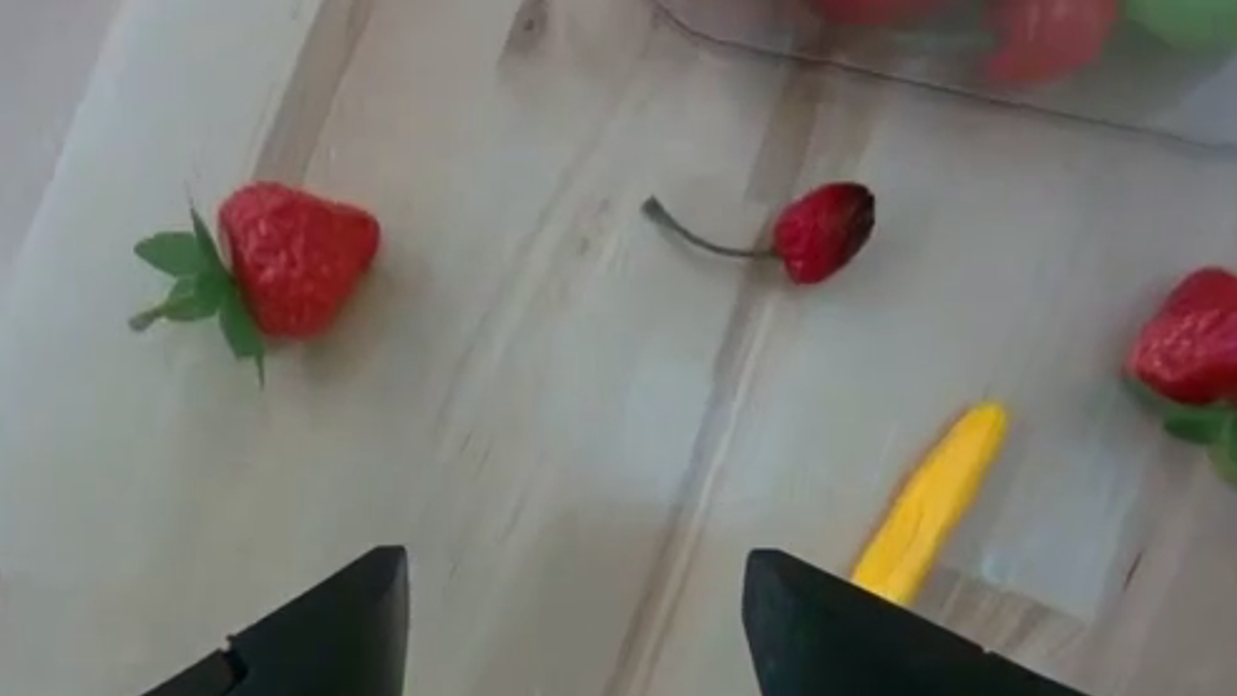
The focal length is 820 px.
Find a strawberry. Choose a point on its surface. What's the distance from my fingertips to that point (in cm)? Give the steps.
Where the fingertips would meet: at (580, 582), depth ≈ 11.0 cm
Strawberry: at (1054, 16), depth ≈ 16.7 cm
Ahead = object depth − fingertip depth = 16.7 − 11.0 = 5.7 cm
Right of the fingertips ≈ 10.4 cm
Down from the fingertips ≈ -10.7 cm
Total distance = √(ahead² + right² + down²) = √(5.7² + 10.4² + (-10.7)²) = 16.0 cm
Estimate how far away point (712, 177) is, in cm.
19.0
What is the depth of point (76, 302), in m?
0.188
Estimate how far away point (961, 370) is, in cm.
18.9
